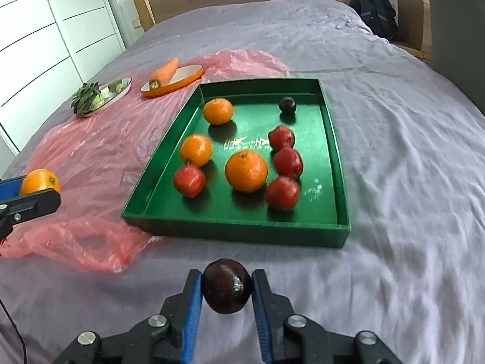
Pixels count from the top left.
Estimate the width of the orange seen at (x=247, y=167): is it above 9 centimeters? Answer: No
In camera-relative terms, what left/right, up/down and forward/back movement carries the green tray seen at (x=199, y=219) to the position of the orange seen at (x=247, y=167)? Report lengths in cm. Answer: Right 4.3 centimeters / up 5.0 centimeters / forward 2.2 centimeters
